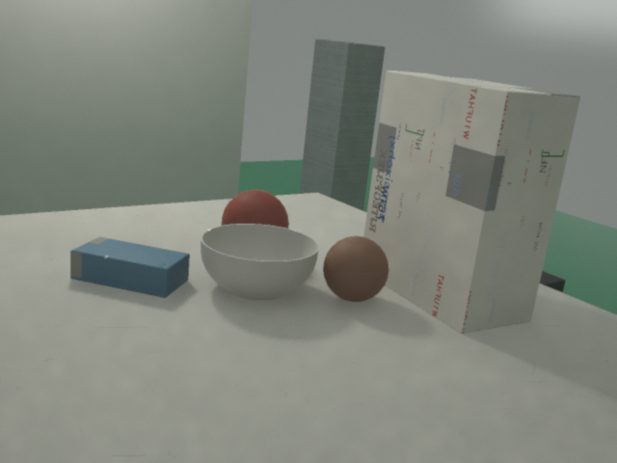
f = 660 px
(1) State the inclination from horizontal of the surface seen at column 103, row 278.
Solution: 90 deg.
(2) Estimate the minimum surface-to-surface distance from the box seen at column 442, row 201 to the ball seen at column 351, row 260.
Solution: 0.02 meters.
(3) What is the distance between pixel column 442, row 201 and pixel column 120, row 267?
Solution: 0.27 meters.
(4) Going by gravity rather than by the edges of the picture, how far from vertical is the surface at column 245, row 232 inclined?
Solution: 4 deg.
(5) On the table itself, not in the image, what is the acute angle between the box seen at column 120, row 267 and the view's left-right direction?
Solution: 14 deg.
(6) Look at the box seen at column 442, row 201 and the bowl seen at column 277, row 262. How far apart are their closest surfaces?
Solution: 0.07 meters.
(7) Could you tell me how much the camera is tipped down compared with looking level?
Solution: 17 deg.
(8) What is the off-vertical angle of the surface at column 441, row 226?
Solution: 0 deg.
